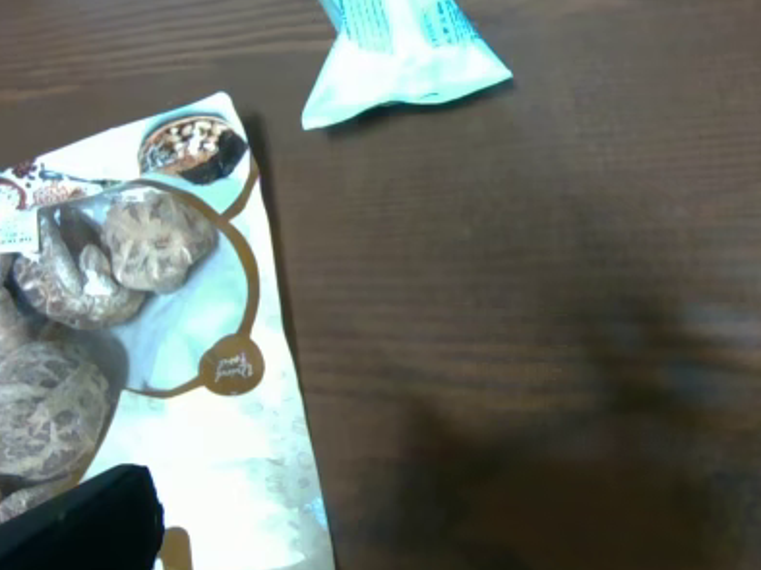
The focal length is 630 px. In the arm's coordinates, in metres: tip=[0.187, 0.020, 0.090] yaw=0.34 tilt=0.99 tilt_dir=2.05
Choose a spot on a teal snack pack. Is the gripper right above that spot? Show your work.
Teal snack pack: at (415, 57)
Where the gripper would land: (524, 568)
Offset right in the image: about -0.032 m
Offset up in the image: about 0.188 m
Image right, in the arm's axes = (cos(yaw), sin(yaw)) = (cos(0.34), sin(0.34)) = (0.943, 0.333)
Image up, in the arm's axes = (-sin(yaw), cos(yaw)) = (-0.333, 0.943)
Move = offset right * image right + offset up * image up = -0.032 * (0.943, 0.333) + 0.188 * (-0.333, 0.943) = (-0.093, 0.167) m
Goal = tip + move = (0.187, 0.020) + (-0.093, 0.167) = (0.094, 0.187) m
Length of the move = sqrt((-0.093)^2 + 0.167^2) = 0.191 m
Lined up (within 0.02 m)? 0.191 >= 0.02, so no
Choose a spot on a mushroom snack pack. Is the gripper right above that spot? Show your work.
Mushroom snack pack: at (74, 266)
Where the gripper would land: (524, 568)
Offset right in the image: about -0.154 m
Offset up in the image: about 0.097 m
Image right, in the arm's axes = (cos(yaw), sin(yaw)) = (cos(0.34), sin(0.34)) = (0.943, 0.333)
Image up, in the arm's axes = (-sin(yaw), cos(yaw)) = (-0.333, 0.943)
Move = offset right * image right + offset up * image up = -0.154 * (0.943, 0.333) + 0.097 * (-0.333, 0.943) = (-0.178, 0.040) m
Goal = tip + move = (0.187, 0.020) + (-0.178, 0.040) = (0.009, 0.060) m
Length of the move = sqrt((-0.178)^2 + 0.040^2) = 0.182 m
Lined up (within 0.02 m)? 0.182 >= 0.02, so no
